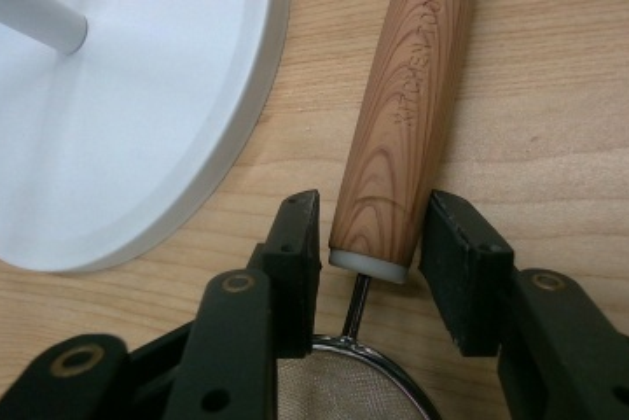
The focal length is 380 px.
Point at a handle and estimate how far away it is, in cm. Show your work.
Position in the image: (411, 86)
Edges: (359, 122), (442, 143)
Span in pixels = sqrt((442 - 359)^2 + (143 - 122)^2) = 86 px
Real span: about 2.2 cm
Depth = focal length * real span / span in pixels = 380 * 2.2 / 86 = 9.7 cm
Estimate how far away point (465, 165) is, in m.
0.109
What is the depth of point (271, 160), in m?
0.134
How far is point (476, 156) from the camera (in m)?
0.108
